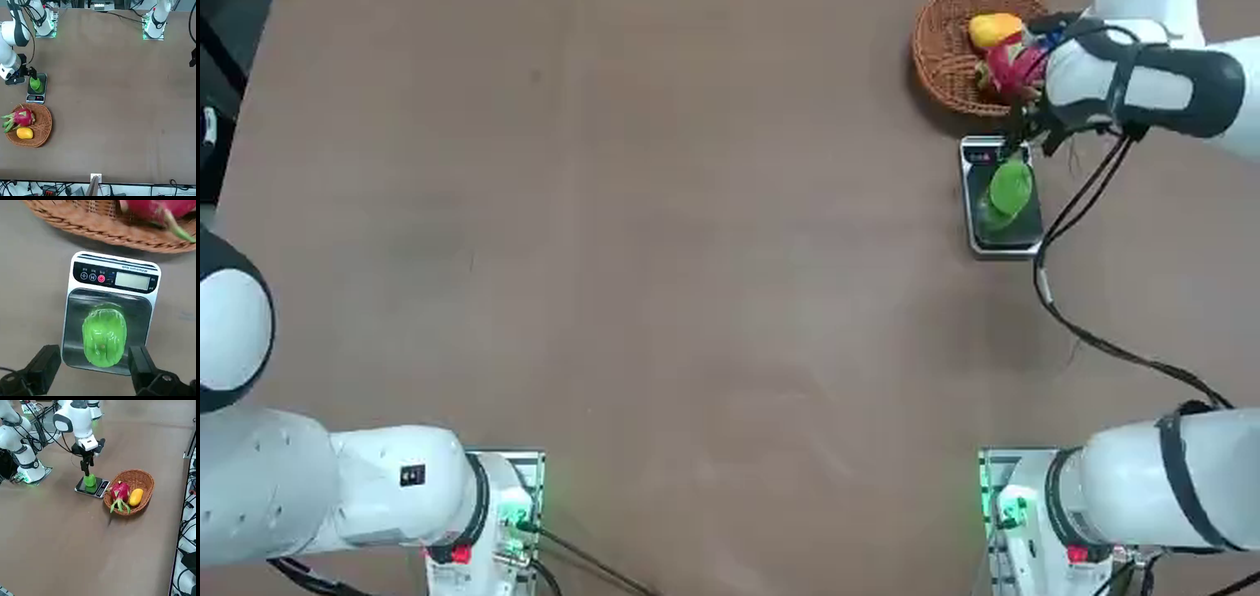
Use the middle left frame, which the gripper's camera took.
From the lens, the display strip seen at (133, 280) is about 256 millimetres away.
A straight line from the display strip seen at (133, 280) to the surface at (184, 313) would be 118 millimetres long.
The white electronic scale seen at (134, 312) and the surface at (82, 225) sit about 152 millimetres from each other.
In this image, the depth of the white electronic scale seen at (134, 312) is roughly 258 millimetres.
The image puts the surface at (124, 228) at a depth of 221 millimetres.
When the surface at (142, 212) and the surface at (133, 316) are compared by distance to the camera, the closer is the surface at (142, 212).
